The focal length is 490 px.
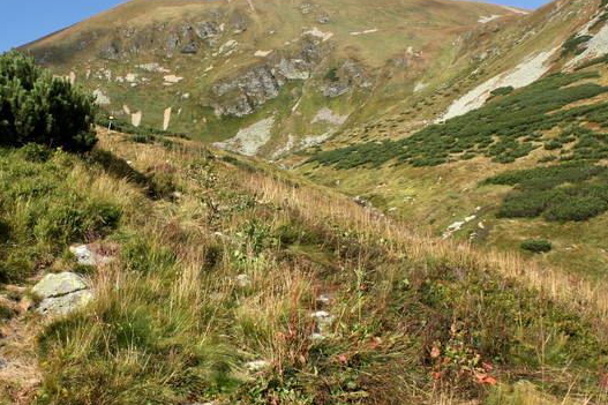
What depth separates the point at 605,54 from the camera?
2475 inches

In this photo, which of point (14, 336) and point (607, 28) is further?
point (607, 28)

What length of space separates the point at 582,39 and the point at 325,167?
38.5 metres

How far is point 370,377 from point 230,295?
213 centimetres

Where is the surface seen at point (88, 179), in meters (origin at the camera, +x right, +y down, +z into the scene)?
(-3.85, -0.41, 8.31)

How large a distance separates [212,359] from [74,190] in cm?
427

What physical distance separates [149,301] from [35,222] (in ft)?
7.81

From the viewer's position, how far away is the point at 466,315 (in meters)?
6.77

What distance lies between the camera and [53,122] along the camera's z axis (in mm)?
9641

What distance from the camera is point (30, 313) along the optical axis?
481 cm

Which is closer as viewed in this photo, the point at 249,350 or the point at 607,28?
the point at 249,350

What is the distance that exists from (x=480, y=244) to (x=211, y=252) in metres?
23.1

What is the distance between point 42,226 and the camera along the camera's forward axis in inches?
248

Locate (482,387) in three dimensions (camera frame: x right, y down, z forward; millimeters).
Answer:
(1594, 1692, 4970)

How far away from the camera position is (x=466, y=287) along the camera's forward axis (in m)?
7.74

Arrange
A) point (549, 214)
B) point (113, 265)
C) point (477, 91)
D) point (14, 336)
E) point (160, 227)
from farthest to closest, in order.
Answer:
point (477, 91) → point (549, 214) → point (160, 227) → point (113, 265) → point (14, 336)

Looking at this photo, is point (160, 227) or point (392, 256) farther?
point (392, 256)

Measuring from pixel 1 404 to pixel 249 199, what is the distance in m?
7.63

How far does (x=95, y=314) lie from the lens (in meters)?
4.74

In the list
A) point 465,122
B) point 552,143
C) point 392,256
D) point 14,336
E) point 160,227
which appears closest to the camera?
point 14,336

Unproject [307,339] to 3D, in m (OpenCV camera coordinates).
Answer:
(0.00, 1.38, 5.11)

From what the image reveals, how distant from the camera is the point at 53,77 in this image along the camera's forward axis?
10.2 metres

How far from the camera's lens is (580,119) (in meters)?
44.2
